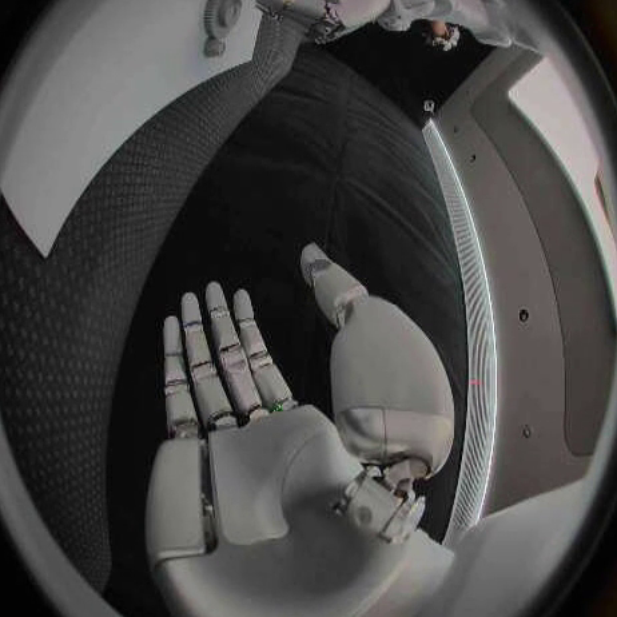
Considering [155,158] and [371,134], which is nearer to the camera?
[155,158]

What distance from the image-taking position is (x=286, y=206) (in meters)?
0.735

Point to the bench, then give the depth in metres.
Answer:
(186, 159), 0.188 metres

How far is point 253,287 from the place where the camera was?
0.622 meters

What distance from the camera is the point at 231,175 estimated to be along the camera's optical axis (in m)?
0.668

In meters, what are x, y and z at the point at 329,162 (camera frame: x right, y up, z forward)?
(0.122, 0.652, 0.881)

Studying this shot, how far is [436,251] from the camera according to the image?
44.19 inches

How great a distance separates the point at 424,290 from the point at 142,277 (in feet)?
4.033

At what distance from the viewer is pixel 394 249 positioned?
0.937 meters

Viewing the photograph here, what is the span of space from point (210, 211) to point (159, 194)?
527 mm

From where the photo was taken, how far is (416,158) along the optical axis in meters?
1.339

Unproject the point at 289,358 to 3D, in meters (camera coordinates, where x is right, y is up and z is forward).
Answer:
(-0.068, -0.142, 0.628)

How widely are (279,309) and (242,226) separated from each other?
301mm

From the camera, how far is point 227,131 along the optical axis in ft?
0.891

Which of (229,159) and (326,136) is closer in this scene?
(229,159)

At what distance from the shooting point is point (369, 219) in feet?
2.964

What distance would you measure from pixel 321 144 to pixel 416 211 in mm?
766

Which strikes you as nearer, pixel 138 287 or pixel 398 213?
pixel 138 287
